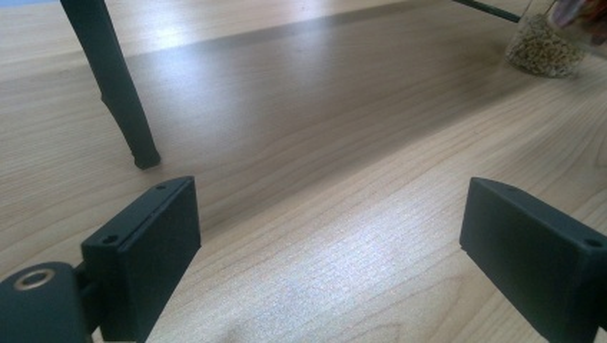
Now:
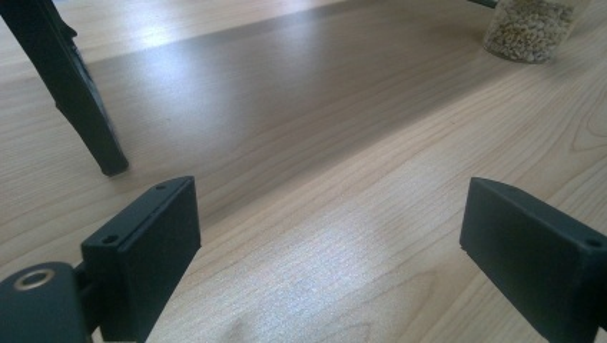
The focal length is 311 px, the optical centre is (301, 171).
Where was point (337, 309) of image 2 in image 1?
[367, 308]
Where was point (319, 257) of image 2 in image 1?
[349, 258]
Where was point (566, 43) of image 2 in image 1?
[587, 59]
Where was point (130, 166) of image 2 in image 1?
[162, 160]
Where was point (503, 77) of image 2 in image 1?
[525, 91]
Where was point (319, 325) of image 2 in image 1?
[351, 323]
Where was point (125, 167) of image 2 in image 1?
[157, 161]
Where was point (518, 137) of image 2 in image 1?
[542, 150]
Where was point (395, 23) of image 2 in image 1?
[417, 33]
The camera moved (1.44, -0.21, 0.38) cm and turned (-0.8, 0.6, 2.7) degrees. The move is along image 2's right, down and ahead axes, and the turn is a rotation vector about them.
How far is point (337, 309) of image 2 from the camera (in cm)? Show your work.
Match in image 1: (367, 308)
Lens distortion: small
Without the rotation = (367, 308) rotated by (0.8, -0.6, -2.7) degrees = (369, 299)
Disparity in x = 369 - 337 = 32 px
Pixels from centre = 369 - 301 = 68 px
Depth = (focal length * move right - pixels from centre * move ahead) / disparity = (311 * 1.44 - 68 * 0.38) / 32 = (447.84 - 25.84) / 32 = 422 / 32 = 13.2 cm
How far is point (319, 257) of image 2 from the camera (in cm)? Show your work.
Match in image 1: (349, 258)
Lens distortion: small
Without the rotation = (349, 258) rotated by (0.8, -0.6, -2.7) degrees = (349, 251)
Disparity in x = 349 - 319 = 30 px
Pixels from centre = 349 - 301 = 48 px
Depth = (focal length * move right - pixels from centre * move ahead) / disparity = (311 * 1.44 - 48 * 0.38) / 30 = (447.84 - 18.24) / 30 = 429.6 / 30 = 14.3 cm
